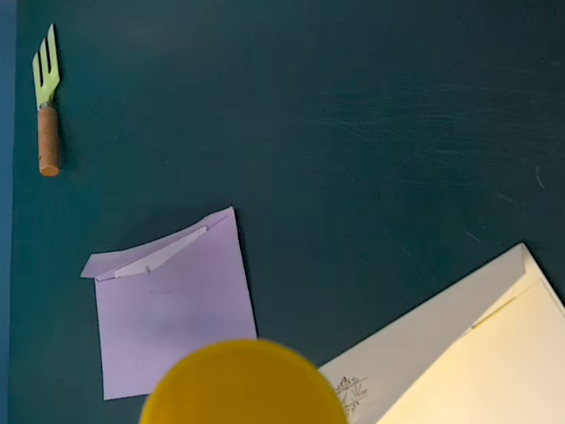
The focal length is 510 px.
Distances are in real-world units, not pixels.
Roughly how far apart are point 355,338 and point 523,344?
85 millimetres

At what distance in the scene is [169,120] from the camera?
42.2 cm

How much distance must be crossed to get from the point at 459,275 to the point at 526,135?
66mm

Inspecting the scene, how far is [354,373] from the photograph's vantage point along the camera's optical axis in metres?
0.290

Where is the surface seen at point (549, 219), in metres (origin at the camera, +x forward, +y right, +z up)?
(0.231, 0.111, -0.003)

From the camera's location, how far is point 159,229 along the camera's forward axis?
1.391 feet

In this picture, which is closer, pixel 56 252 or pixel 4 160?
pixel 56 252

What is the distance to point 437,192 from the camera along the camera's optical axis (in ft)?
0.865

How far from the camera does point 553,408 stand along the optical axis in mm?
226

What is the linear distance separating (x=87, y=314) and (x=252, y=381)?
481 millimetres

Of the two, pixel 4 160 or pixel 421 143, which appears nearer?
pixel 421 143

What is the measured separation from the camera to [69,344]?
0.524m

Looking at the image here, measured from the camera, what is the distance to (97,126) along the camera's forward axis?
50.8 cm

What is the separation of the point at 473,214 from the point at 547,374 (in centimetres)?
7.0

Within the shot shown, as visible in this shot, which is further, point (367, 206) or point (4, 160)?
point (4, 160)

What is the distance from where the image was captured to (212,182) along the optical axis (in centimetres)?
37.9

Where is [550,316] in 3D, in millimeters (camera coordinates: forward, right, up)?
(228, 110, -41)

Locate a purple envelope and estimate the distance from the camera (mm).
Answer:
(172, 314), 403 mm
